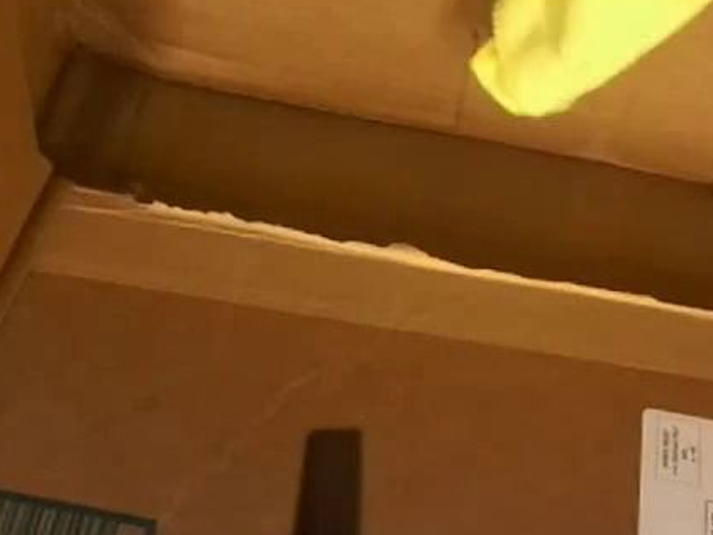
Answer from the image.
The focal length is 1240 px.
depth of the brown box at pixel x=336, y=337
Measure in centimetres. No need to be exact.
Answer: 43 cm
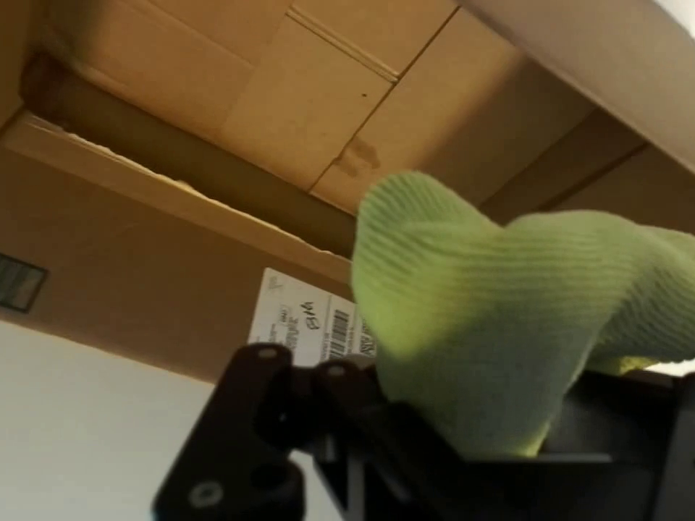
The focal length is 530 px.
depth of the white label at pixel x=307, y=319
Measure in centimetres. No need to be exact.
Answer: 50 cm
